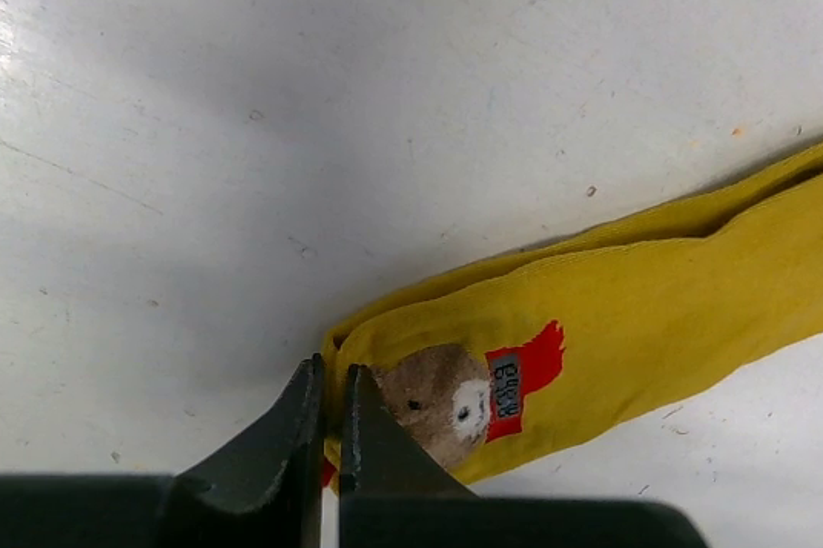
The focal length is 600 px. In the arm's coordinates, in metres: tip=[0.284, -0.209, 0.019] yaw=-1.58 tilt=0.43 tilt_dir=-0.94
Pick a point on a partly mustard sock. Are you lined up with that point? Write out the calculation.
Partly mustard sock: pixel (509, 358)
Spot straight below the gripper: (328, 350)
Gap right in the image ≈ 0.053 m
Gap up in the image ≈ -0.014 m
Image right, in the arm's axes = (cos(yaw), sin(yaw)) = (cos(-1.58), sin(-1.58)) = (-0.009, -1.000)
Image up, in the arm's axes = (-sin(yaw), cos(yaw)) = (1.000, -0.009)
Move = gap right × image right + gap up × image up = 0.053 × (-0.009, -1.000) + (-0.014) × (1.000, -0.009) = (-0.014, -0.053) m
Goal = tip + move = (0.284, -0.209) + (-0.014, -0.053) = (0.270, -0.262) m
Distance to move = √((-0.014)² + (-0.053)²) = 0.055 m
Lined up (within 0.02 m)? 0.055 ≥ 0.02, so no
